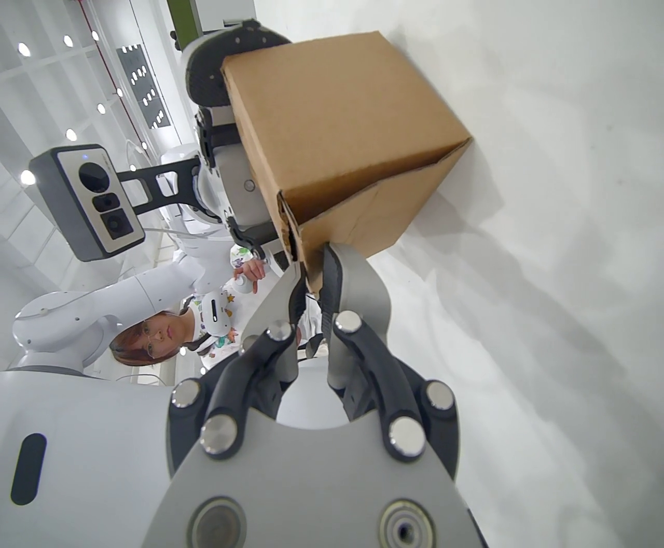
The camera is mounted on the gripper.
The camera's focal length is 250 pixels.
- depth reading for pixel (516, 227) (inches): 3.4
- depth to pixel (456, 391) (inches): 6.2
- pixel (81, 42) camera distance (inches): 170.8
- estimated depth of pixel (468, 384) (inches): 5.6
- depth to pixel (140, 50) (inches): 192.4
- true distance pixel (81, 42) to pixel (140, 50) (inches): 43.5
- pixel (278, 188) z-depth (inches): 3.3
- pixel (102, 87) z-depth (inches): 192.4
